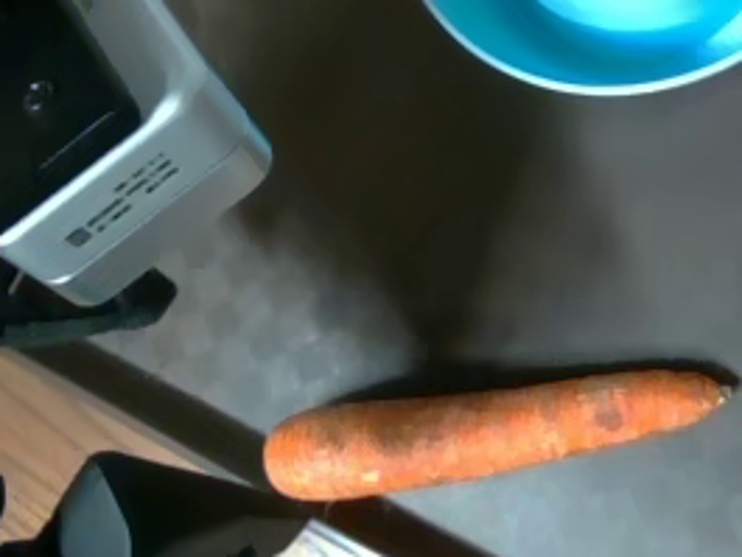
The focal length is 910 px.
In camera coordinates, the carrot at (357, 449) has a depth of 25.9 cm.
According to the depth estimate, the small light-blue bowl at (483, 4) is 23.0 cm from the camera.
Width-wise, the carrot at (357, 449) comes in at 2.2 cm.
